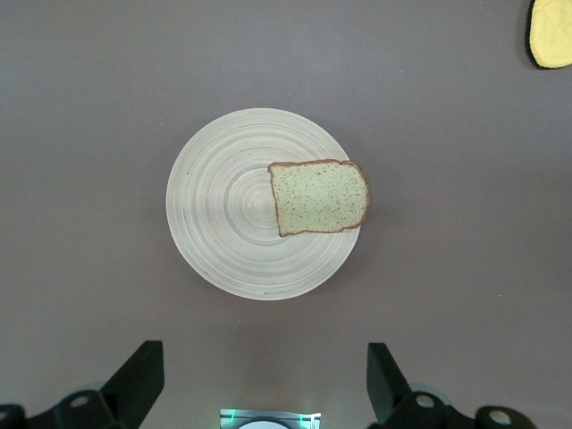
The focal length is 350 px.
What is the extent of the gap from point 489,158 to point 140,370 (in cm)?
57.0

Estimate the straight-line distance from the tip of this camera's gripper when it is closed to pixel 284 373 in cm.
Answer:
53.1

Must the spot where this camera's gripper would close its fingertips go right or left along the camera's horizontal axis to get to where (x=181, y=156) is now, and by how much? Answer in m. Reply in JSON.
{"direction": "left", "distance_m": 0.147}

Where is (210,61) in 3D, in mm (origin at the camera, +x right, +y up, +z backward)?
(-116, 232, -509)

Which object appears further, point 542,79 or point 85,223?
point 85,223

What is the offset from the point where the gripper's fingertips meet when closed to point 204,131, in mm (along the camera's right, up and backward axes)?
(-112, 187, -335)

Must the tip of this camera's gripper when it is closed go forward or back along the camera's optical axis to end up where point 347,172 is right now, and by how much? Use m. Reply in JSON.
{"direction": "forward", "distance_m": 0.324}

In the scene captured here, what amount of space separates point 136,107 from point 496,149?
55.9cm

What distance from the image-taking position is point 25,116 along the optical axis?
0.533 metres

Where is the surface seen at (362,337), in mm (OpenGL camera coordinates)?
(133, -214, -622)

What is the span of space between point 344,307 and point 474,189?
289 millimetres

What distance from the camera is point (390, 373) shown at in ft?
0.398

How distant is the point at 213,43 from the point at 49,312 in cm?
54.6

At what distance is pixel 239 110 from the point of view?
528mm

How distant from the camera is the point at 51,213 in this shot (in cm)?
57.2

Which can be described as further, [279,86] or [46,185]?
[46,185]

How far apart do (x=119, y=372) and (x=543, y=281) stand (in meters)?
0.682

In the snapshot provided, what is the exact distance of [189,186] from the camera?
530mm

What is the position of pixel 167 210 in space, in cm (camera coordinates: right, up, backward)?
(-18.5, 1.2, -52.9)

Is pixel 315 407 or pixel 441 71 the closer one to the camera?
pixel 441 71

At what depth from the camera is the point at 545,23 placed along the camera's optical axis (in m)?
0.474

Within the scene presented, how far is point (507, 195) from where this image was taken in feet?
1.807

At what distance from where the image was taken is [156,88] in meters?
0.520

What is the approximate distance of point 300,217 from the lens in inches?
20.84

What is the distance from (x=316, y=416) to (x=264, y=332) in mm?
206

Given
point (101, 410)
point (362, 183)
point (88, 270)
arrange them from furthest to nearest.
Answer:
1. point (88, 270)
2. point (362, 183)
3. point (101, 410)

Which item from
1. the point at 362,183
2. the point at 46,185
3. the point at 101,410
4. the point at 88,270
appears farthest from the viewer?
the point at 88,270
